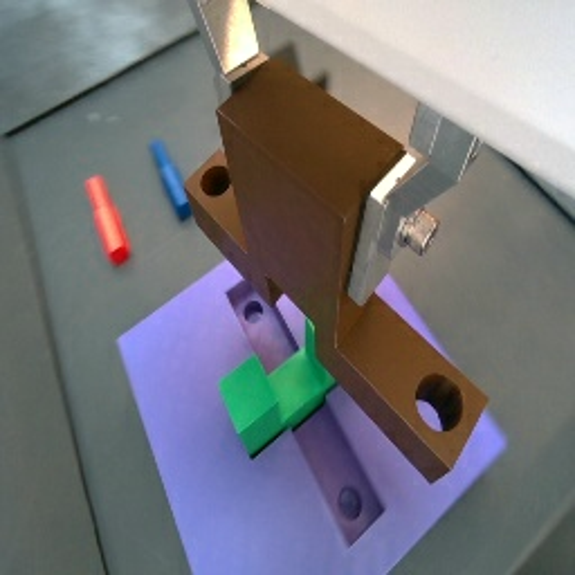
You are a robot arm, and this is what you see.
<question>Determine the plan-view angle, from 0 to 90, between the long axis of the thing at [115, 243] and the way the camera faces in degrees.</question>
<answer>29°</answer>
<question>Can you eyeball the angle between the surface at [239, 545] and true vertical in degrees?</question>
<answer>89°</answer>
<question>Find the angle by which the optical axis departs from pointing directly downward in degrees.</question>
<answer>30°</answer>
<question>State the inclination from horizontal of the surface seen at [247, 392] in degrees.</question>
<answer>1°</answer>
